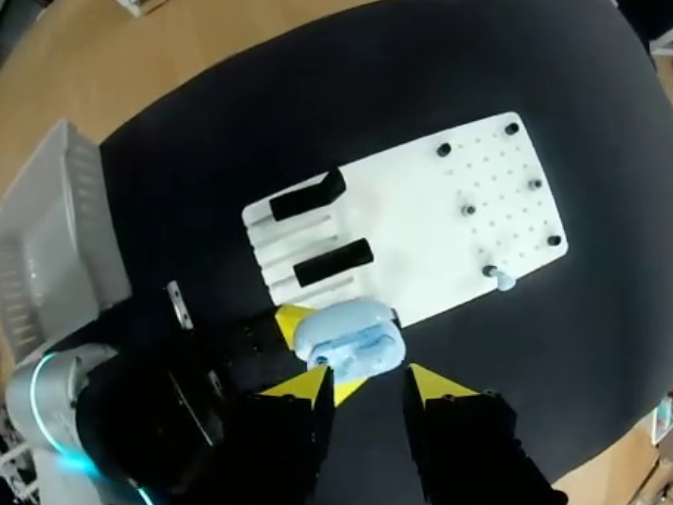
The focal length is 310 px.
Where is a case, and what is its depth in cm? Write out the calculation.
Pixel: (350, 335)
Edges: (299, 358), (399, 325)
Span in the image = sqrt((399 - 299)^2 + (358 - 325)^2) = 105 px
Real span ≈ 5.0 cm
Distance = focal length * real span / span in the image = 310 * 5.0 / 105 = 14.8 cm
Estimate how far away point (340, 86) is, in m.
0.28
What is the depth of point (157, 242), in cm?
27.5
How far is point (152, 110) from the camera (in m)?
0.27
